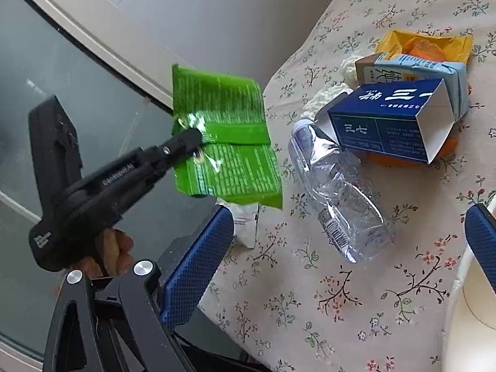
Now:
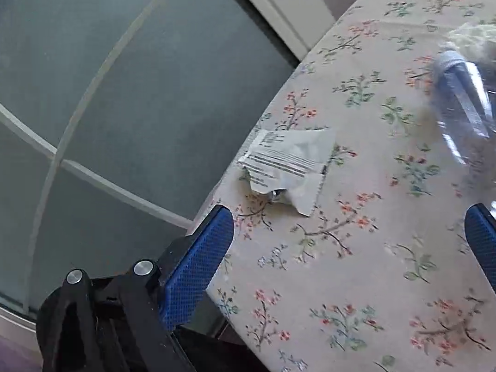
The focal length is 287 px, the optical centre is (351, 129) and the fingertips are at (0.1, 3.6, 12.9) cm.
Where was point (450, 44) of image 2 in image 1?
[306, 113]
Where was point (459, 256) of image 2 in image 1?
[330, 247]
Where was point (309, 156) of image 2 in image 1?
[246, 211]
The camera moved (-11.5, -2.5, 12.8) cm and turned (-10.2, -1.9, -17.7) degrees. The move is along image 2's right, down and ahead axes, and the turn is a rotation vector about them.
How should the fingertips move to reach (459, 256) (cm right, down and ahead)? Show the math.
Match in image 1: (330, 247)
Lens distortion: too large to triangulate
Estimated depth ≈ 17.3 cm
Right of the camera ≈ 7.4 cm
Down from the camera ≈ 8.7 cm
From the fingertips = (right, down, depth) - fingertips = (7.4, 8.7, 17.3) - (0.1, 3.6, 12.9) = (7.3, 5.1, 4.4) cm
Would the fingertips close on that exact spot? no
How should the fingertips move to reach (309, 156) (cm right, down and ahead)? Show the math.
Match in image 1: (246, 211)
Lens distortion: too large to triangulate
Estimated depth ≈ 25.8 cm
Right of the camera = (x - centre x) × depth / focal length = (309 - 351) × 25.8 / 287 = -3.8 cm
Down from the camera = (y - centre y) × depth / focal length = (156 - 129) × 25.8 / 287 = 2.4 cm
From the fingertips = (right, down, depth) - fingertips = (-3.8, 2.4, 25.8) - (0.1, 3.6, 12.9) = (-3.9, -1.2, 12.9) cm
Would the fingertips close on that exact spot? no
